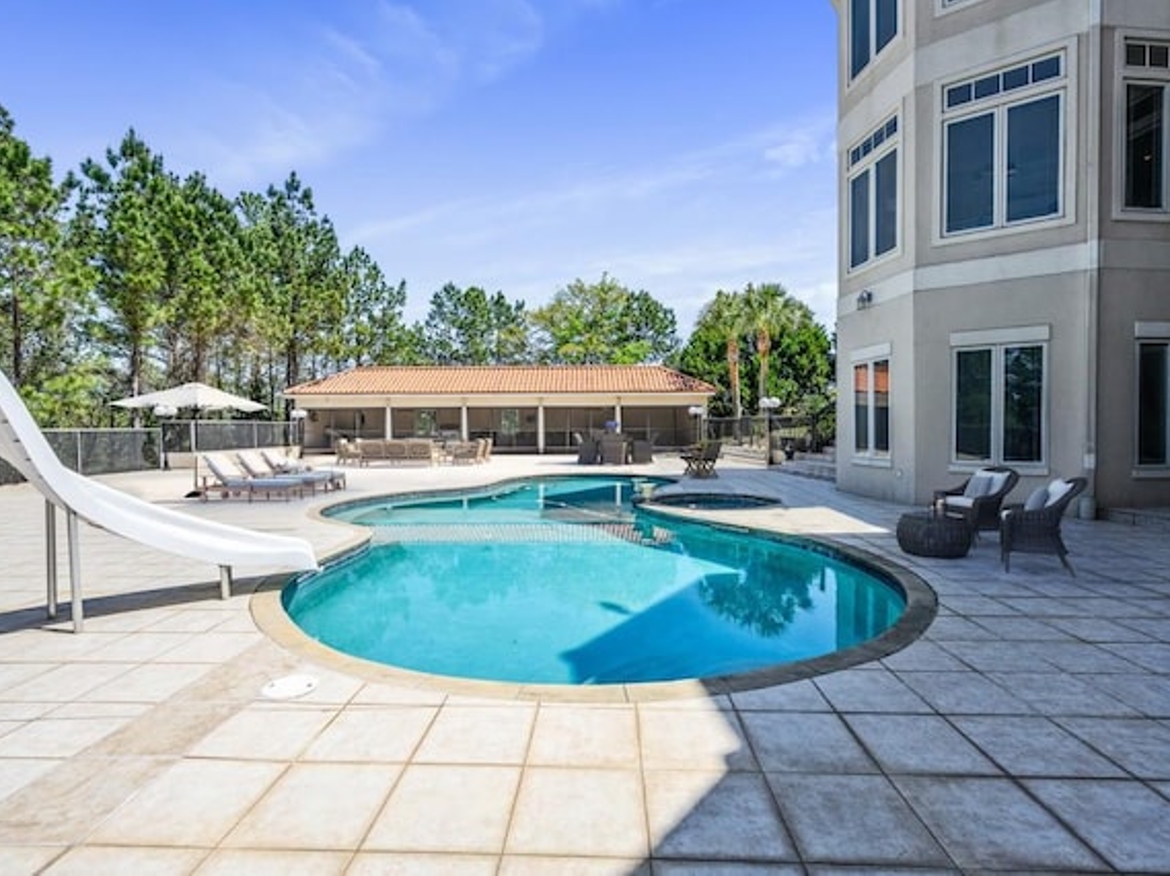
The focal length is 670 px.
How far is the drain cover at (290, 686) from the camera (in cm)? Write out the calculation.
Edges: (261, 690), (319, 682)
Actual size ≈ 32.9 cm
Apparent size = sqrt((319 - 261)^2 + (690 - 682)^2) = 59 px
Depth = focal length * actual size / apparent size = 670 * 32.9 / 59 = 373.6 cm
